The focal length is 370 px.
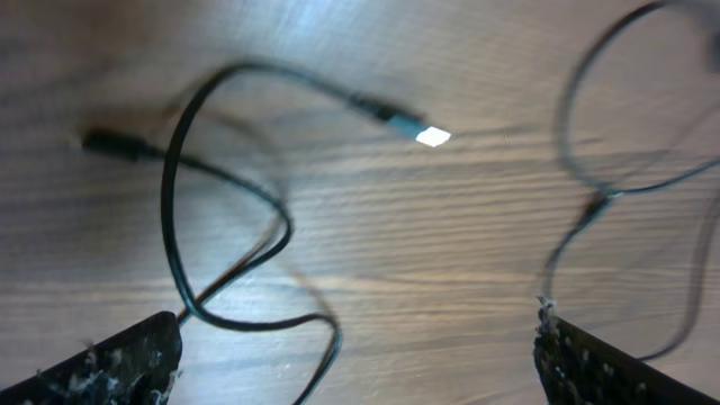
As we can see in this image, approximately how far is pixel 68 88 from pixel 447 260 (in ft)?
0.80

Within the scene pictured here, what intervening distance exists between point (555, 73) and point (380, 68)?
4.67 inches

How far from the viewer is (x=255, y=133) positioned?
18.8cm

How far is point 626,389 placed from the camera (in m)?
0.06

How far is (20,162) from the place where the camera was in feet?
0.53

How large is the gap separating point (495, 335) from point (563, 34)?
262mm

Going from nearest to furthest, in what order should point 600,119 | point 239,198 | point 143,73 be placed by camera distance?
point 143,73
point 239,198
point 600,119

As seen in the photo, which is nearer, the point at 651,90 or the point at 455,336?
the point at 651,90

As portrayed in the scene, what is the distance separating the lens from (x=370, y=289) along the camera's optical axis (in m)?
0.27

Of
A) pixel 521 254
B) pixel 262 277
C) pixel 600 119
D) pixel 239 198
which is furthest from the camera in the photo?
pixel 521 254

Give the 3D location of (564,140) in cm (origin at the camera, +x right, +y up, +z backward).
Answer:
(14.4, 4.5, -25.8)

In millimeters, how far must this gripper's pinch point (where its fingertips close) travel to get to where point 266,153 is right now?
127

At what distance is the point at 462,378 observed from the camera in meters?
0.36

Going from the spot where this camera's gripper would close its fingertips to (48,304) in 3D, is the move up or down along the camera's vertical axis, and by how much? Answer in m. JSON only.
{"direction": "down", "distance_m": 0.021}

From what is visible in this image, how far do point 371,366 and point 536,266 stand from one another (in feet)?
0.54

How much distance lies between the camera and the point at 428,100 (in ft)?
0.69

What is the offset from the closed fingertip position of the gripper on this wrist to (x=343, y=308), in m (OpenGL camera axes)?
(-0.013, -0.043, -0.171)

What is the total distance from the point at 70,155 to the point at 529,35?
248 millimetres

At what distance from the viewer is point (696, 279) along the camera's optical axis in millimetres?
430

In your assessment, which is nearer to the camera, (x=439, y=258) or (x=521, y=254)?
(x=439, y=258)

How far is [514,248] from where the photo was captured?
296 millimetres

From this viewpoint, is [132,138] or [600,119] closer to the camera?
[132,138]

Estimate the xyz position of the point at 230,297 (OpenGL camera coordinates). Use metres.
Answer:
(-0.083, -0.060, -0.230)

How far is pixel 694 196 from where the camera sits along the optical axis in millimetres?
345

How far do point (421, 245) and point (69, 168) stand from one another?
20.7cm

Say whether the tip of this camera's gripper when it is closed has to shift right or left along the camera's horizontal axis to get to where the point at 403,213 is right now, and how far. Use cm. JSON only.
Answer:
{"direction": "right", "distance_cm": 2.8}

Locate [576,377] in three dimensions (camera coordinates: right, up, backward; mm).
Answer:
(46, -37, -78)
